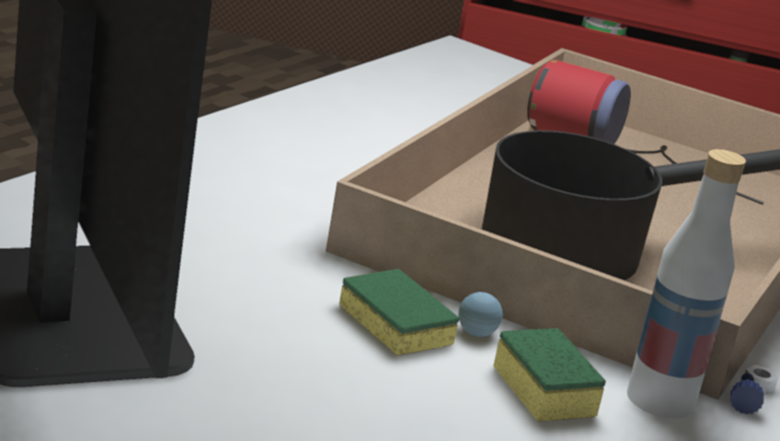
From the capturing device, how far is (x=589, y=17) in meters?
2.665

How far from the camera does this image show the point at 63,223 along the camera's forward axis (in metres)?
1.246

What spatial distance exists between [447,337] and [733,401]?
0.834ft

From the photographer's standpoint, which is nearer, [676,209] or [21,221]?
[21,221]

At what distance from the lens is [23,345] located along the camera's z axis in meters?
1.241

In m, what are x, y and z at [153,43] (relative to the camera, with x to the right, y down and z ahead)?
(-0.159, -0.119, 1.046)

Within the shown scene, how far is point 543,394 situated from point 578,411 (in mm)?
41

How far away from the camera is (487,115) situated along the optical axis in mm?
1783

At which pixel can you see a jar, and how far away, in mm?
(578, 101), 1715 mm

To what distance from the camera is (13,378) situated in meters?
1.198

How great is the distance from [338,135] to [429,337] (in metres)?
0.488

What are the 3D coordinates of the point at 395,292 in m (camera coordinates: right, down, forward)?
(0.005, 0.065, 1.390)

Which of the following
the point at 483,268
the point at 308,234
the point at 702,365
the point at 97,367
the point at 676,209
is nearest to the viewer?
the point at 97,367

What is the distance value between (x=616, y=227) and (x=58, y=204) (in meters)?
0.553

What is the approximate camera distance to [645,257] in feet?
5.283

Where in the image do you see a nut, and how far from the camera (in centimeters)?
(763,378), 138.8 centimeters

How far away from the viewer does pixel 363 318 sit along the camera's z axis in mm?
1378

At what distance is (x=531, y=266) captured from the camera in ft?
4.627

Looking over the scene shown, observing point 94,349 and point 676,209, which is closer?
point 94,349
